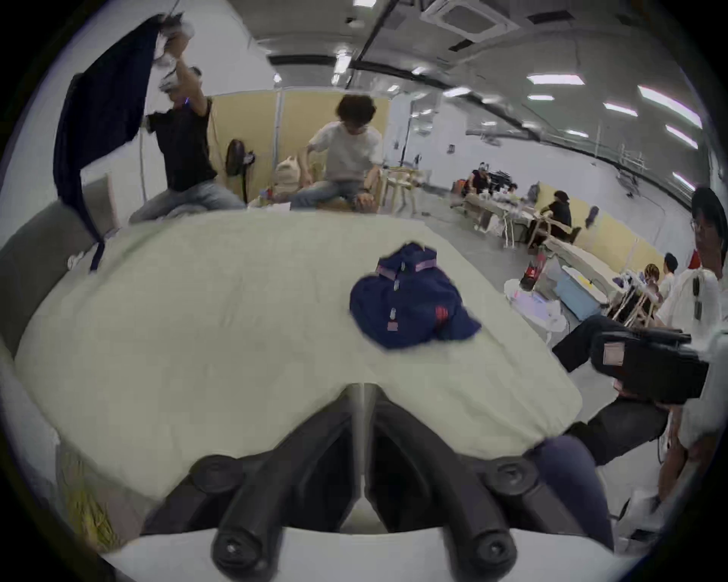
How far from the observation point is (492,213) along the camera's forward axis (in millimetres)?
3259

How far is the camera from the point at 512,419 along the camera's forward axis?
27.8cm

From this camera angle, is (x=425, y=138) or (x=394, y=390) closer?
(x=394, y=390)

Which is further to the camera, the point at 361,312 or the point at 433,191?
the point at 433,191

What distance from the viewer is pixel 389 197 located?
11.235 feet

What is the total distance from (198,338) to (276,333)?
159 mm

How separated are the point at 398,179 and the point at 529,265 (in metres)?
2.88

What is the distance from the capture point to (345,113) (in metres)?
0.99

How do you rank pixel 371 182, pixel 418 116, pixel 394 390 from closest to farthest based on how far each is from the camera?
pixel 394 390 < pixel 371 182 < pixel 418 116

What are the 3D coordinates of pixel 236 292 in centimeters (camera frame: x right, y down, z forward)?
(-29.5, 0.2, 44.5)

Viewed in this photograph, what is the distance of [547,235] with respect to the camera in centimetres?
243.8

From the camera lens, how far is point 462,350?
0.40m

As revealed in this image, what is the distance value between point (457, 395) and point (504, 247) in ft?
10.62

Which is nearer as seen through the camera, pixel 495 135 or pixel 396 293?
pixel 396 293

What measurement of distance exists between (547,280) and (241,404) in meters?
3.08

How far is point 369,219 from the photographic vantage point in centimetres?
104.2

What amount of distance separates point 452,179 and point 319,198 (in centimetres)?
759.3

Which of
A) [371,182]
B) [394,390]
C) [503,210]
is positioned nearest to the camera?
[394,390]

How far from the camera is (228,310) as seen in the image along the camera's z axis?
39.5cm

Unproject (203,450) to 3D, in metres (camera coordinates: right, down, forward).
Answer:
(-0.213, 0.211, 0.180)

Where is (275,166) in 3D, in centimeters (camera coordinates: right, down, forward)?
(-81.6, -116.6, 167.0)

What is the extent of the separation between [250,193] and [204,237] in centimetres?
134.1

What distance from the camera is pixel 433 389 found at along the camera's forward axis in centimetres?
32.5
